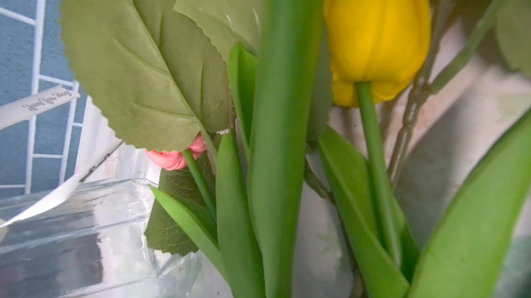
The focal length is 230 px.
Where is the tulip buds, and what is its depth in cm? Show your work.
Location: (377, 29)
Endpoints: (328, 38), (430, 27)
Size in pixels = √((430 - 328)² + (38 - 27)²) = 103 px
Physical size ≈ 3.1 cm
Distance = focal length × physical size / size in pixels = 230 × 3.1 / 103 = 6.9 cm
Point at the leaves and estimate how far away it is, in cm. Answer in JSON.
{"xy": [136, 67], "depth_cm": 10.1}
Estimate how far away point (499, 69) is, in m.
0.066
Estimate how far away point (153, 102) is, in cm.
10.6
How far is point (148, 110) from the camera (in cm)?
10.5
